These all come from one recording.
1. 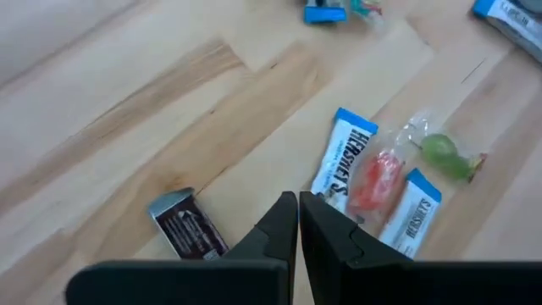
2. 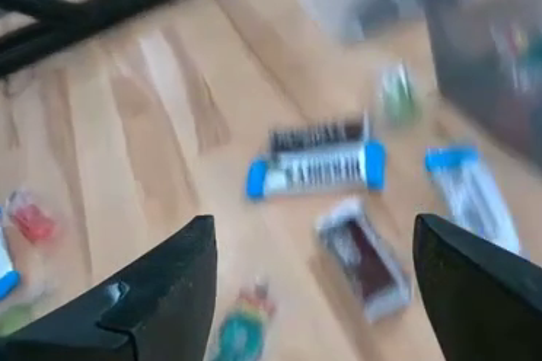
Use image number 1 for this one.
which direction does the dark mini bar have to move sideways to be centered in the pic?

Right.

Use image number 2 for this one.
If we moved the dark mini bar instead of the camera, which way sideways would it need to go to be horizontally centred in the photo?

Left.

